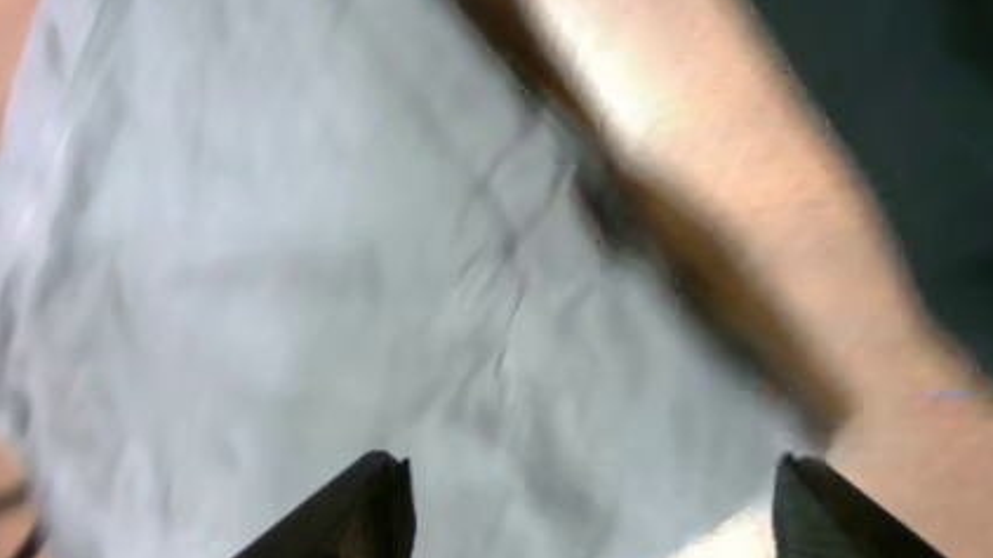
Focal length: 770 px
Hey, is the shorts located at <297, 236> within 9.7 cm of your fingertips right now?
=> no
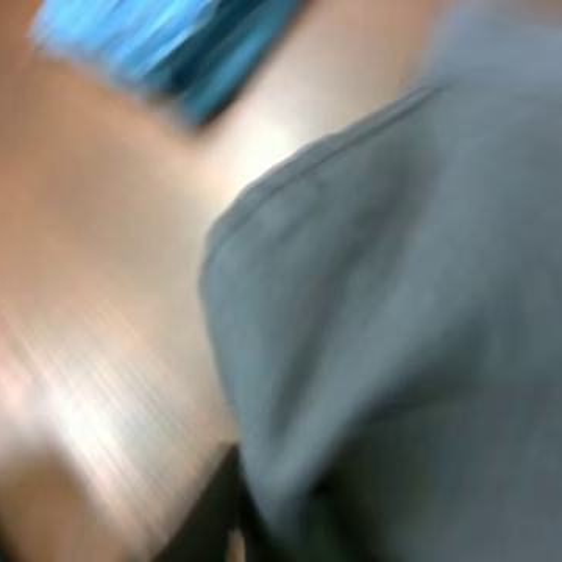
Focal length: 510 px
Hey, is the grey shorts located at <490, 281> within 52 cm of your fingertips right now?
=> yes
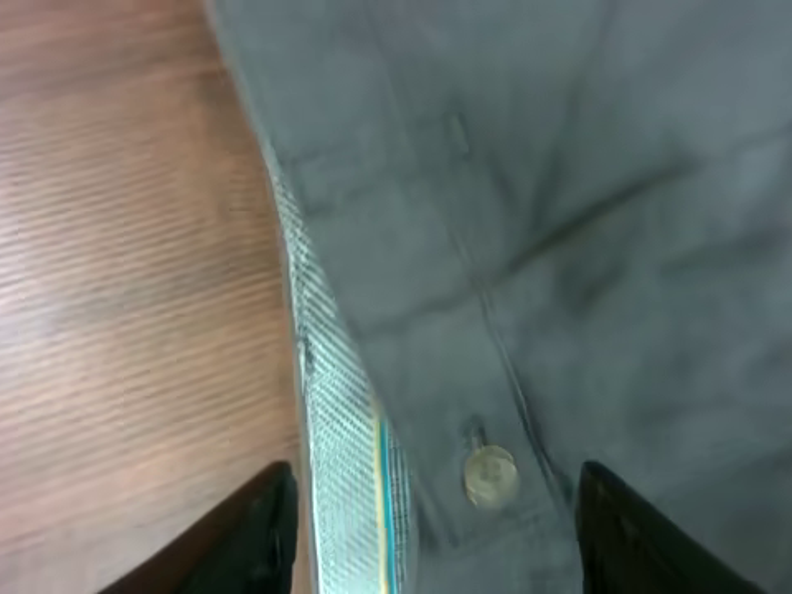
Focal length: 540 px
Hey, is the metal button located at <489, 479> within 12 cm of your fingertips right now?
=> yes
